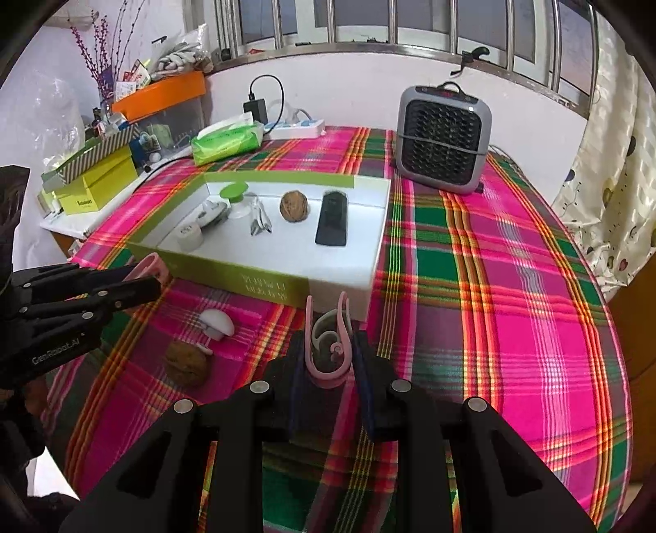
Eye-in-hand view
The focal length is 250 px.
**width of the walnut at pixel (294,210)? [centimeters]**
Approx. 2.8 centimeters.

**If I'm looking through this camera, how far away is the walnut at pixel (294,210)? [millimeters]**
Approx. 235 millimeters.

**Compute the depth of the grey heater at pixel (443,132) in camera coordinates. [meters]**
Approx. 0.239 meters.

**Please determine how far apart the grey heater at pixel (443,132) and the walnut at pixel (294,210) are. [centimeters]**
Approx. 19.7 centimeters.

